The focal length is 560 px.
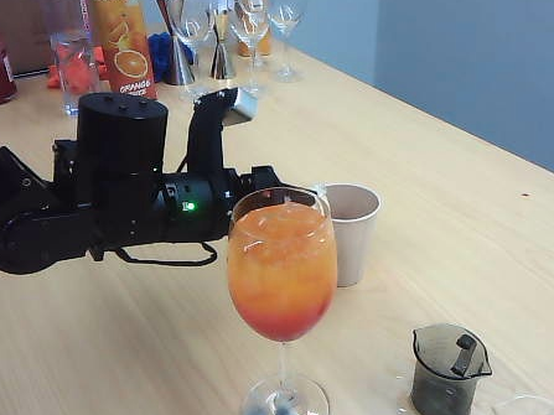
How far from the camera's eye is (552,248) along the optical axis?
0.65 meters

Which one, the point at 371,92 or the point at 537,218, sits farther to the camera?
the point at 371,92

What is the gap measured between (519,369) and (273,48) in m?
0.97

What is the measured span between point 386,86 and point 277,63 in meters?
1.37

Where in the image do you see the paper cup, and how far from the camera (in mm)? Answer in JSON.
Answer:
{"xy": [348, 231], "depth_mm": 555}

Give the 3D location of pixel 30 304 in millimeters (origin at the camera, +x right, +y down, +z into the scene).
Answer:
(-251, 99, 605)

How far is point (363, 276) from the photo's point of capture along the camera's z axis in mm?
618

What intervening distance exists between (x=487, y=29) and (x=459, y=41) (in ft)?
0.47

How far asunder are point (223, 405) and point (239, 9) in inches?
32.98

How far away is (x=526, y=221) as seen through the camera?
69.8cm

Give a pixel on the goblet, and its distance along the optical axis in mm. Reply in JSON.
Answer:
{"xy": [283, 276], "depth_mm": 360}

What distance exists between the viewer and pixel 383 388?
0.49 metres

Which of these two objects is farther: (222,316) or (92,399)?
(222,316)

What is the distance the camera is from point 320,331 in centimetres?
55.2

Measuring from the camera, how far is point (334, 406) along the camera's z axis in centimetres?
47.9

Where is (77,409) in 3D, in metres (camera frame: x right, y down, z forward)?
(-0.165, 0.168, 0.491)

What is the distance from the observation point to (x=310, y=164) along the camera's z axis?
840 millimetres

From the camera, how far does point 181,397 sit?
496 mm

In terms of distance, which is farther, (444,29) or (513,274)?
(444,29)
